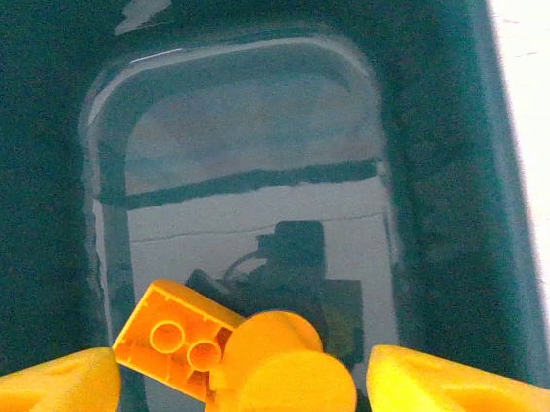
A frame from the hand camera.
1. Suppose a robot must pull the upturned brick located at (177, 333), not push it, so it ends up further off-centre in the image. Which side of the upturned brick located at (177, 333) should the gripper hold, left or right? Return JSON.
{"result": "left"}
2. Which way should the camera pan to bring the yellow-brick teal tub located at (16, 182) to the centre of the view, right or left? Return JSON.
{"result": "left"}
